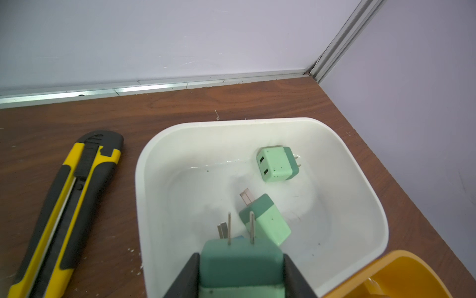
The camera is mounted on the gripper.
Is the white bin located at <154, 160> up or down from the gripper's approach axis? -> Up.
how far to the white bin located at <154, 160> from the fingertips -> 10.1 centimeters.
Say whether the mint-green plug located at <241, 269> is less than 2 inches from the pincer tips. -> Yes.
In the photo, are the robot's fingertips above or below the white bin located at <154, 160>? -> Below.
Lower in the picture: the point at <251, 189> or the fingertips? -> The fingertips.
